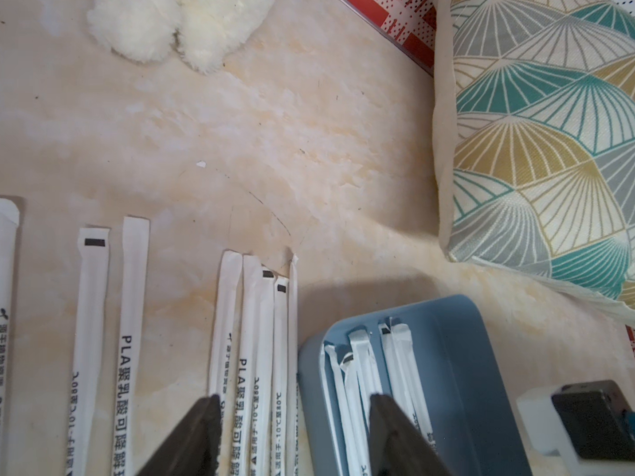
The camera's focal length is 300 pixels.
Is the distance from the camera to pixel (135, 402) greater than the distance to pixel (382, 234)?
no
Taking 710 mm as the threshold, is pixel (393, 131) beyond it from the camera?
no
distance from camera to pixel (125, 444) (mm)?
From the viewpoint of this photo, pixel (125, 444) is 145 mm away.
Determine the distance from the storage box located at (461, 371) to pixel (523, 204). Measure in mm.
The distance separating the storage box located at (461, 371) and pixel (523, 204) is roughly 154 mm.
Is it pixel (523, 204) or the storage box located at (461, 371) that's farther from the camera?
Of the pair pixel (523, 204) and the storage box located at (461, 371), the one farther out is the storage box located at (461, 371).
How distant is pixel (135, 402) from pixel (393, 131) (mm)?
The distance from pixel (393, 131) to pixel (135, 402) is 358 mm.
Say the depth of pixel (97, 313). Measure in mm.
The camera is separated from pixel (97, 313) by 155 mm.
